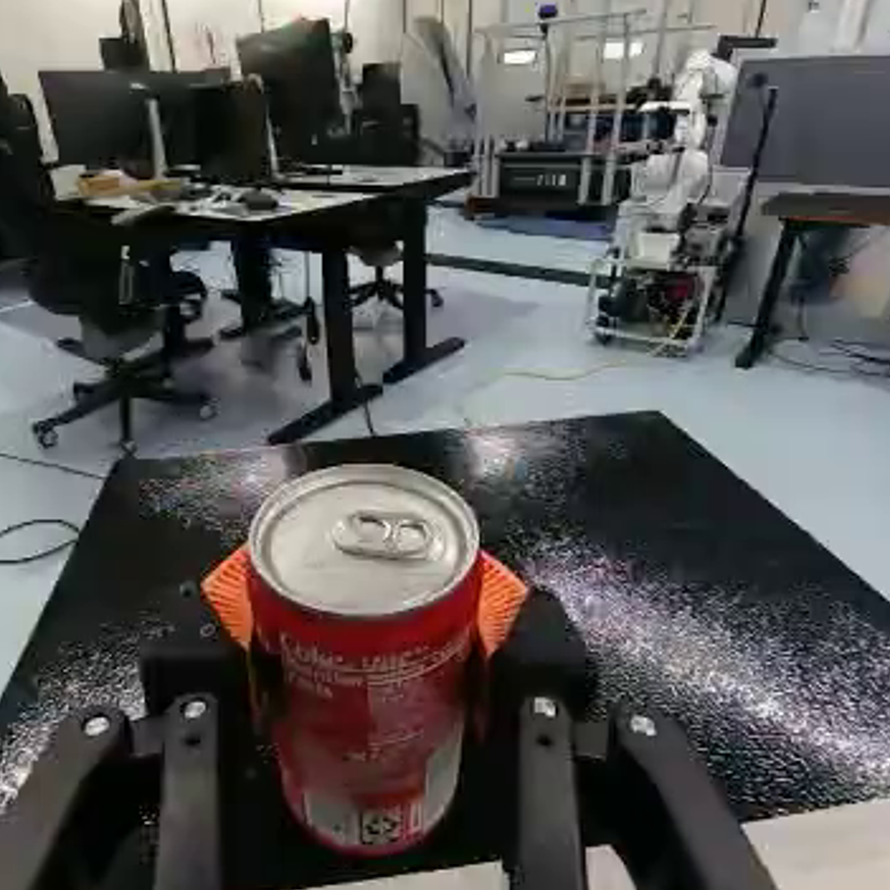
How far should the jaws open to grab the can @ (361, 579) in centimeters?
4.4 centimetres

What is the length of the can @ (361, 579) at its widest or tallest, whichever is longer in centimeters?
11.2 centimetres

